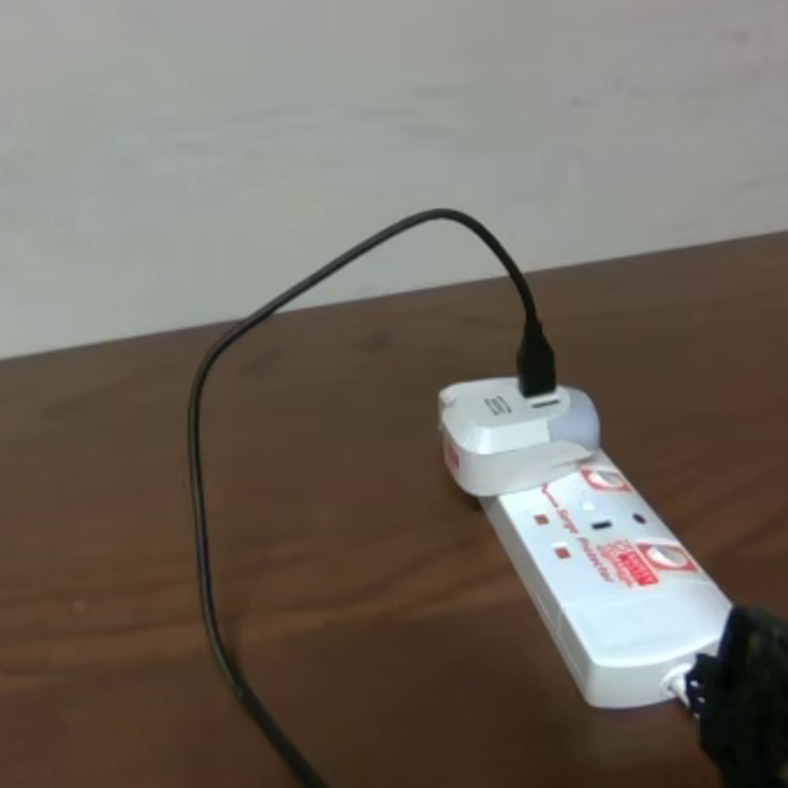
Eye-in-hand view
### In order to align with the white socket strip, should the arm translate left or right?
right

### Side offset from my fingertips to the white adapter at pixel [517, 441]? Answer in cm. Number only. Count right as positive.
+8.9

